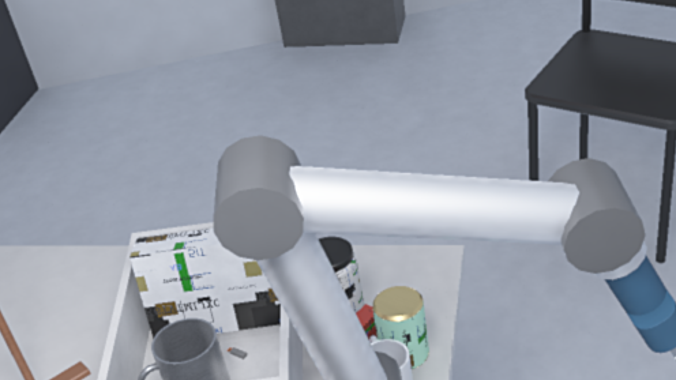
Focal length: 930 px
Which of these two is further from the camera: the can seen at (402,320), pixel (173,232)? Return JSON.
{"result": "pixel (173,232)"}

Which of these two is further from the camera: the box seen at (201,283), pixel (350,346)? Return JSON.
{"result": "box seen at (201,283)"}

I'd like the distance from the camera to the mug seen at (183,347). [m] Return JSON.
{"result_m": 1.39}

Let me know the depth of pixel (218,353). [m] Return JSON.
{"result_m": 1.33}

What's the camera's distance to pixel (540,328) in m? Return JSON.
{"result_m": 2.36}

